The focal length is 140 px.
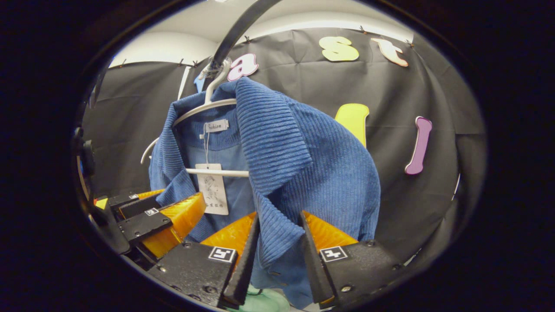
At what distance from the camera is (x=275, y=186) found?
0.113 m

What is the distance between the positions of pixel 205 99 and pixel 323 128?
16.4 centimetres

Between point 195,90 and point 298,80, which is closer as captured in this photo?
point 298,80

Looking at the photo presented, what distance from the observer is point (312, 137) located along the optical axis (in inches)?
4.74

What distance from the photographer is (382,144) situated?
1.488 ft

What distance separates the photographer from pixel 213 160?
18.8 cm

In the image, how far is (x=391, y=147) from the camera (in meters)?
0.438

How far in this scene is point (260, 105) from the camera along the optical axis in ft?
0.351

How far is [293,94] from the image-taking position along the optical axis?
574 millimetres

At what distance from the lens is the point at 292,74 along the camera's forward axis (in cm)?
56.8

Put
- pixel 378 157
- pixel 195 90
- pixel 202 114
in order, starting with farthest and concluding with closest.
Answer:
pixel 195 90 > pixel 378 157 > pixel 202 114

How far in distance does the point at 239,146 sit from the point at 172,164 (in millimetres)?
111

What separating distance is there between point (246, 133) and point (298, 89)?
0.581 m

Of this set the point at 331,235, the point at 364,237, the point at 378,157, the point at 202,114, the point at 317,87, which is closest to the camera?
the point at 331,235

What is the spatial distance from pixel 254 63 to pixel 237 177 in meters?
0.798

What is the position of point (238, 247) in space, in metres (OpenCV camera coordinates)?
(-0.027, 0.066, 0.072)

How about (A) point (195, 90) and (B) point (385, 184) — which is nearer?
(B) point (385, 184)

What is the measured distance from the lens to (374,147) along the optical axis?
1.540 feet

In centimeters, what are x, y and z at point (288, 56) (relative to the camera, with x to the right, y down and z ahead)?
(5.4, -65.1, 56.1)

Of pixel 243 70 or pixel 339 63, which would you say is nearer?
pixel 339 63

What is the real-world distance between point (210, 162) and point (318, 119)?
0.164 metres

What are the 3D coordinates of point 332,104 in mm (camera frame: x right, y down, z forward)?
(229, -269, 519)
